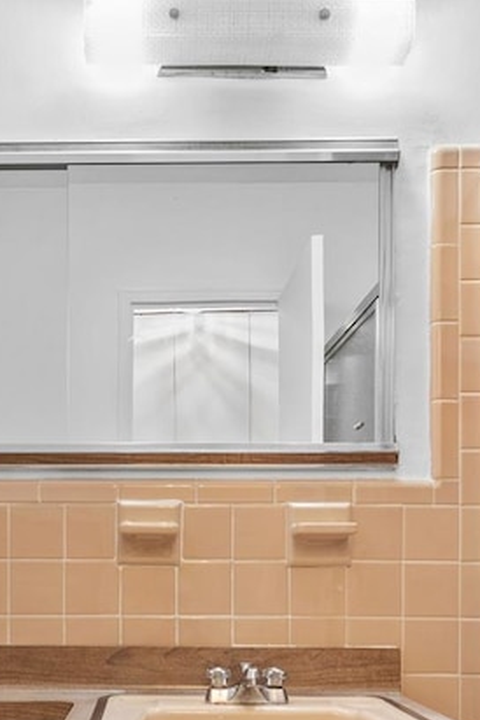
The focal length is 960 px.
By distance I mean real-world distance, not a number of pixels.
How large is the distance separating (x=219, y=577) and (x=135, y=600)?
17 cm

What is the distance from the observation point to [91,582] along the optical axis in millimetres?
1835

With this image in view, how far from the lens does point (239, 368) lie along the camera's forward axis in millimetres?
1911

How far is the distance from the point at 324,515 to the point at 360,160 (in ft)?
2.29

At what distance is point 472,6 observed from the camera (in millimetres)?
2142

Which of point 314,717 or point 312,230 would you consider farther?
point 312,230

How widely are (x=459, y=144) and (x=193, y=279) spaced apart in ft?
1.96

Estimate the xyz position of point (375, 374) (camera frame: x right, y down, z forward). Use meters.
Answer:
(0.26, 0.03, 1.96)

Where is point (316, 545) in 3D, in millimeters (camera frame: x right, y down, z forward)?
(150, 363, 1876)

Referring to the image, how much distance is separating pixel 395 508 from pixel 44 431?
70 cm

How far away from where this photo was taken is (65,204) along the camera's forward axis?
197cm

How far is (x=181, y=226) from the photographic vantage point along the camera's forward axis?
197cm

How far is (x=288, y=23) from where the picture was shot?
2005 millimetres

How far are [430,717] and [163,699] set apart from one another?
1.52 ft

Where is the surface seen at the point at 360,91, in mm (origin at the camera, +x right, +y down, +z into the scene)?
(230, -515, 2083)

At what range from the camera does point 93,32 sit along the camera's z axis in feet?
6.49

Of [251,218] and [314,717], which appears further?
[251,218]

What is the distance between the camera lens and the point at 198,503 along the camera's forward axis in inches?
73.9

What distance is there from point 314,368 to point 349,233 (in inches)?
10.9

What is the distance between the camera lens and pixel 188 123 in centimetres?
204

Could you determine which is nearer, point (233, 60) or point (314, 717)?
point (314, 717)
